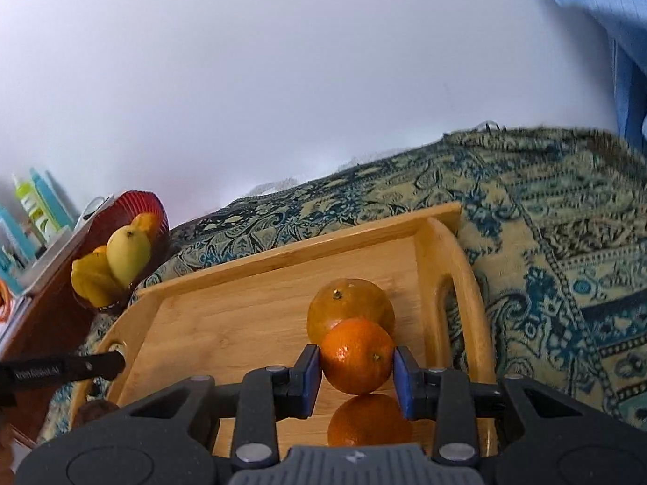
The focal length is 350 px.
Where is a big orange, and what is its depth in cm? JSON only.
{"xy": [357, 351], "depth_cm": 13.3}
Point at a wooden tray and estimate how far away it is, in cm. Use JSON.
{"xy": [222, 321], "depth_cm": 30.0}
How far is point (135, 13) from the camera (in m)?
0.392
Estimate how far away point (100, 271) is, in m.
0.400
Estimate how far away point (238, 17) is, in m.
0.418
